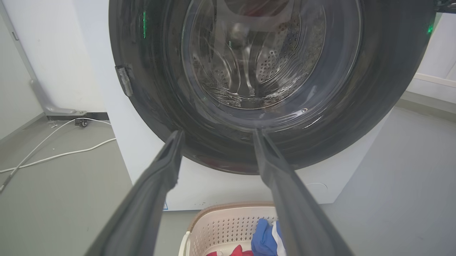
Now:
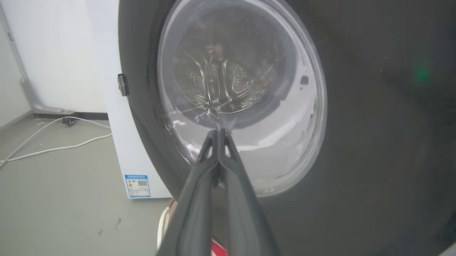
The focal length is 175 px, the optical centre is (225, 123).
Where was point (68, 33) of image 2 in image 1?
[72, 27]
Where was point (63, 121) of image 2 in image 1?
[76, 122]
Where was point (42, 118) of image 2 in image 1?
[56, 120]
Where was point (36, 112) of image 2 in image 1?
[48, 115]
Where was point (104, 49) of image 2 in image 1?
[95, 31]
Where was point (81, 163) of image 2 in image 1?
[94, 168]
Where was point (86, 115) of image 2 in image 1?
[99, 115]
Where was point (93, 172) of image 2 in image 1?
[106, 178]
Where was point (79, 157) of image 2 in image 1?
[91, 162]
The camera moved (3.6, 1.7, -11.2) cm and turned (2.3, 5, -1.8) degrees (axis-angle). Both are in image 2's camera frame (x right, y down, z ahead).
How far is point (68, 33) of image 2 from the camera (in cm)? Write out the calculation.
Match in image 1: (72, 27)
Lens distortion: too large to triangulate
Depth by eye ≈ 80.3 cm
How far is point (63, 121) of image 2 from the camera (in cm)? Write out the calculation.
Match in image 1: (76, 122)
Lens distortion: too large to triangulate
Depth by eye ≈ 97.5 cm
